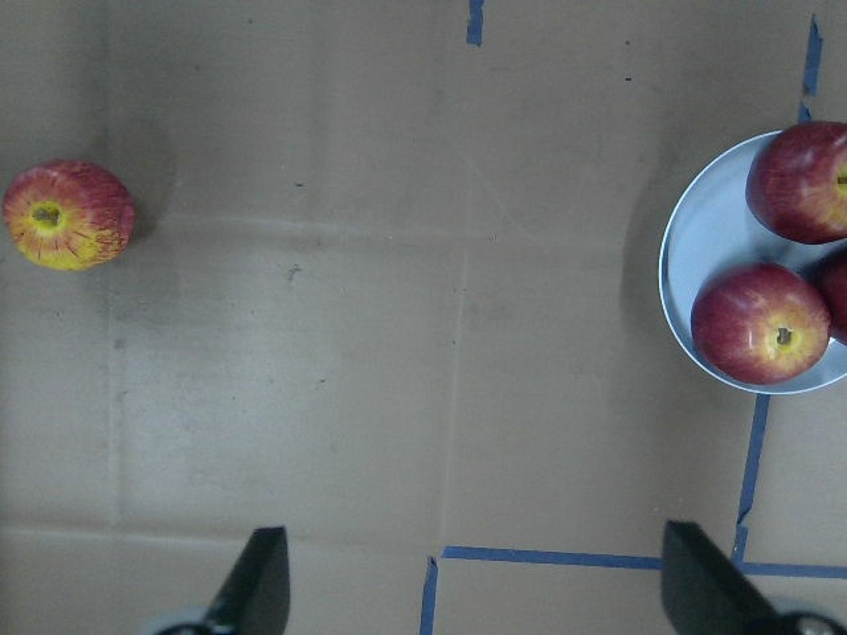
Is the darker apple at (x=798, y=172) still farther away than 100 mm along the line the tool tip is pointing?
yes
How far forward, along the gripper's axis, is the plate at (x=712, y=232) from the tips of the jaws in millimetres? Use a full sentence.
The fingertips would come level with the plate at (x=712, y=232) after a forward move of 285 mm.
Estimate the left/right move needed to align the gripper with the plate at (x=712, y=232). [millimetres] Use a full sentence.
The sideways correction needed to align the end effector with the plate at (x=712, y=232) is 187 mm right.
